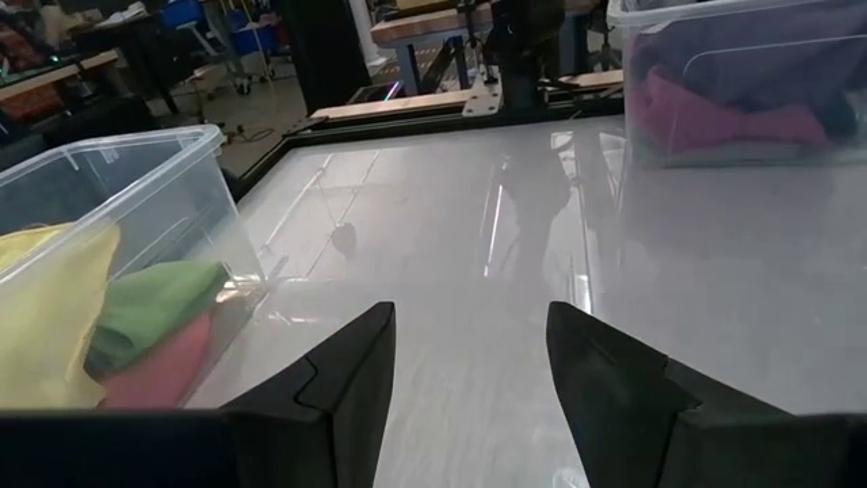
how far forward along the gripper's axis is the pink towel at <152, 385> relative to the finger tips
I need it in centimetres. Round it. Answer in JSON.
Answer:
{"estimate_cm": 14}
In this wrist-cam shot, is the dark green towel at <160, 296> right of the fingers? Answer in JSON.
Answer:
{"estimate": false}
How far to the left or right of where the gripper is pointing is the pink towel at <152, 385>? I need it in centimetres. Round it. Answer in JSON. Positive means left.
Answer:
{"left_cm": 20}
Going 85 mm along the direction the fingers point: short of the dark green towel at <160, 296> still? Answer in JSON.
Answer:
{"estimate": true}
